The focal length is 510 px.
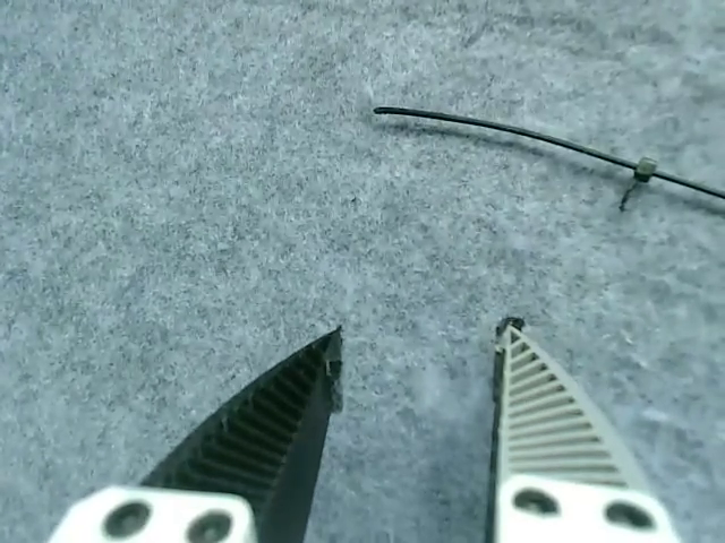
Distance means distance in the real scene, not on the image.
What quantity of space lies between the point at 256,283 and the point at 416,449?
72 mm

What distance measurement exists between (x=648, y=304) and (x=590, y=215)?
2.6 cm

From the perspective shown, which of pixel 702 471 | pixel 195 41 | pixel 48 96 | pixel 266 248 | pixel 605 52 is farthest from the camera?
pixel 48 96

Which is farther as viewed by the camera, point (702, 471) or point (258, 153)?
point (258, 153)

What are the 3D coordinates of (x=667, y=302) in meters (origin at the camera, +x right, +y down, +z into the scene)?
(0.074, 0.008, 0.124)

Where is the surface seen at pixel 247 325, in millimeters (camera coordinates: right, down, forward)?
(-37, 17, 166)

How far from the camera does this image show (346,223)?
0.158 m

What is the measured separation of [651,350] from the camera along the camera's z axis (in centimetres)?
12.4

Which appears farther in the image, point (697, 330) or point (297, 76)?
point (297, 76)

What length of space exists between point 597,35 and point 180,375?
163 millimetres

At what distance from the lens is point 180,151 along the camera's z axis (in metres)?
0.188

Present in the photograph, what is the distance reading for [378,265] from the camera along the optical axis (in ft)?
0.500

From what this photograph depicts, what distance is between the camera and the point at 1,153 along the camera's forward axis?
0.728 ft

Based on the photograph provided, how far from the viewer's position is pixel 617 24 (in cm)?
13.8

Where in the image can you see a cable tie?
(645, 170)

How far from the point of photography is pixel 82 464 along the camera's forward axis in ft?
0.596

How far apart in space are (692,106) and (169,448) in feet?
0.598

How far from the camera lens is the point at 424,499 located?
13.7 cm
